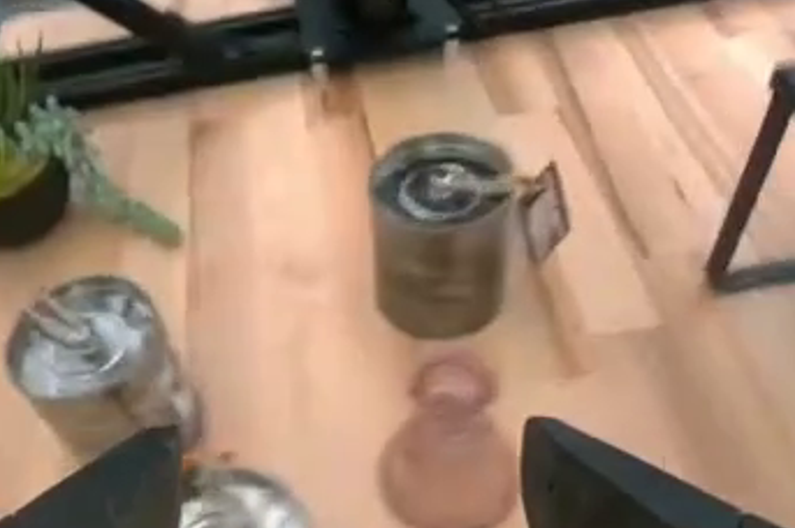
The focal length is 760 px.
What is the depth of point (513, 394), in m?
0.41
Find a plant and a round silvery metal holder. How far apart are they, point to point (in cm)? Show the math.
Plant: pixel (49, 133), depth ≈ 50.3 cm
Round silvery metal holder: pixel (441, 209), depth ≈ 37.9 cm
Gap in the image plane ≈ 24.7 cm
Depth gap = 50.3 - 37.9 = 12.4 cm
Total distance = sqrt(gap in the image plane^2 + depth gap^2) = sqrt(24.7^2 + 12.4^2) = 27.6 cm
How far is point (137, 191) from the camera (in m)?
0.56
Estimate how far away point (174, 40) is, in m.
0.60
